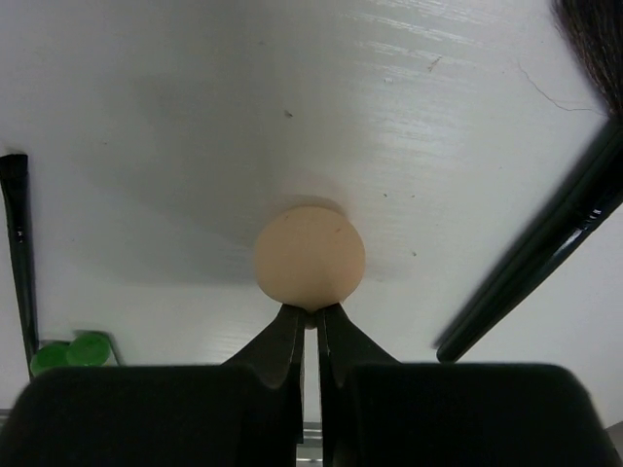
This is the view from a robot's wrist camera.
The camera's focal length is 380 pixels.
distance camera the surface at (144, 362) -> 20.4 centimetres
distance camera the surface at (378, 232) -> 14.1 centimetres
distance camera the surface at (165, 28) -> 8.9 centimetres
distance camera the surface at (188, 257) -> 14.6 centimetres
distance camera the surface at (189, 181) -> 12.1 centimetres
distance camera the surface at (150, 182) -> 12.1 centimetres
